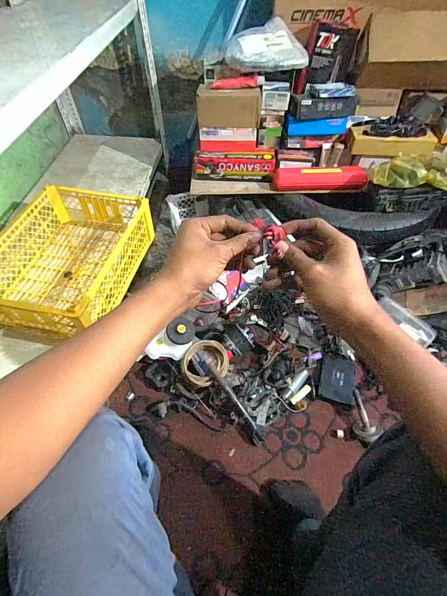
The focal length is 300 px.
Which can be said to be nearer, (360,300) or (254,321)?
(360,300)

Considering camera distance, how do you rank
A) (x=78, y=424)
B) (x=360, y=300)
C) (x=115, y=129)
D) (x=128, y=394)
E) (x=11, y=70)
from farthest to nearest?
(x=115, y=129) > (x=128, y=394) > (x=11, y=70) > (x=360, y=300) > (x=78, y=424)

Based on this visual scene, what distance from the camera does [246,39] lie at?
33.59 inches

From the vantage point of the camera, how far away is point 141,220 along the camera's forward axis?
873mm

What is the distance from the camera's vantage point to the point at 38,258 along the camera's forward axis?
34.26 inches

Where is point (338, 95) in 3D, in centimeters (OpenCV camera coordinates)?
(32.1, -56.3, 84.3)

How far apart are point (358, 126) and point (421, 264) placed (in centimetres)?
46.3

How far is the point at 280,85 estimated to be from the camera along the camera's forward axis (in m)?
0.88

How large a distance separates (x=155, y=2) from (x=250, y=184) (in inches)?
25.69

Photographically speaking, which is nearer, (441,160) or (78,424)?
(78,424)

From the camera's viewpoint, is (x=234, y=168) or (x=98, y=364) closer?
(x=98, y=364)

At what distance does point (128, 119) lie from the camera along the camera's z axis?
1287 mm

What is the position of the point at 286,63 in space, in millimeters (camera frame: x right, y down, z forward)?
(172, -638, 826)

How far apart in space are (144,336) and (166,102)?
1265 mm

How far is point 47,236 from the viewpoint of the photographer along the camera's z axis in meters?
0.90

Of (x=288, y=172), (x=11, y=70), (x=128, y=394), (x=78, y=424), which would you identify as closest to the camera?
(x=78, y=424)

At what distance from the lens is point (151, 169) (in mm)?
1168

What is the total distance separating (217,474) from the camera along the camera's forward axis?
71.4cm

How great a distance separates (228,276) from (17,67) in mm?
623

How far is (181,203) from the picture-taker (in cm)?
114.0

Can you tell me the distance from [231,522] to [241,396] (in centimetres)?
26.5

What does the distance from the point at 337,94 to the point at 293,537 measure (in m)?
1.08

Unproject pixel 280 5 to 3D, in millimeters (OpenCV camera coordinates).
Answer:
(168, -862, 895)
